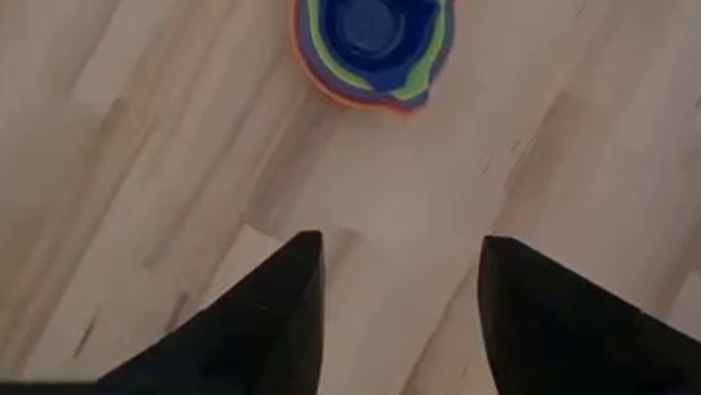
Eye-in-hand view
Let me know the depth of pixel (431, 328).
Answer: 40.5 centimetres.
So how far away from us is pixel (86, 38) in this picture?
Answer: 35.0 centimetres.
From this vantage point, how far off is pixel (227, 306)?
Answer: 7.8 centimetres.
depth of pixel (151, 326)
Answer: 37.9 centimetres.
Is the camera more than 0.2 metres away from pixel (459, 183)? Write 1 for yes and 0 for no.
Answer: 1
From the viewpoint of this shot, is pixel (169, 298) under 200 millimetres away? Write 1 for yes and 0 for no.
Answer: 0
